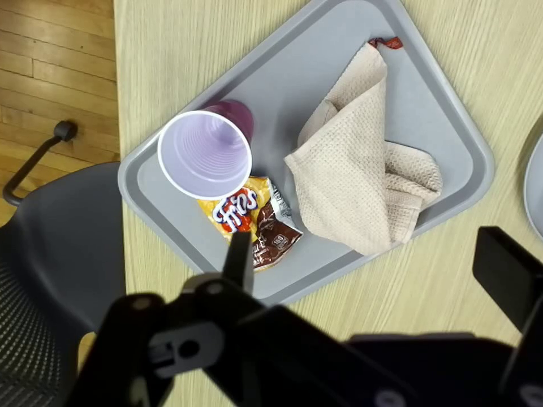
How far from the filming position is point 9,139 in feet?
4.603

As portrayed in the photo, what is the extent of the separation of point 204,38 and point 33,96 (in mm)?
1093

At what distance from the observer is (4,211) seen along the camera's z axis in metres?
1.542

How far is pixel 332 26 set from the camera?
0.441m

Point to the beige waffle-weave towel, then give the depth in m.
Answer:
(360,175), 0.434 m

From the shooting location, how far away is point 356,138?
428mm

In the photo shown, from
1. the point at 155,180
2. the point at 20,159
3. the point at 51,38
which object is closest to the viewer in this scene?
the point at 155,180

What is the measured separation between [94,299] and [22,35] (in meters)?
0.808

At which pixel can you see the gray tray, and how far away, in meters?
(311, 68), 0.464 meters

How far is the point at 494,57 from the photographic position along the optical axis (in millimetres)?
435

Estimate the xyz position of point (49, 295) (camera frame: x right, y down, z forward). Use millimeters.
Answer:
(-552, 230, 1054)

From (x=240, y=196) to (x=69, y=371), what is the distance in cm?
78.0

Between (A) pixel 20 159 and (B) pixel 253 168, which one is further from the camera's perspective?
(A) pixel 20 159

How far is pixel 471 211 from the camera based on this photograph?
20.36 inches

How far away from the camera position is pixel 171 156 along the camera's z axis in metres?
0.425

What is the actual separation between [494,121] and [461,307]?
0.276m

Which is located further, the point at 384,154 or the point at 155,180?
the point at 155,180

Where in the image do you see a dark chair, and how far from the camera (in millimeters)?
[67,237], 994 millimeters

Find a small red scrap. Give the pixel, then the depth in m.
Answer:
[387,43], 0.438 m

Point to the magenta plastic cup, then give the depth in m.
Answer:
[208, 152], 0.488 m

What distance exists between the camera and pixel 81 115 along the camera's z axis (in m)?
1.327

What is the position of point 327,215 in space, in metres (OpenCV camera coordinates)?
(0.065, 0.014, 0.472)
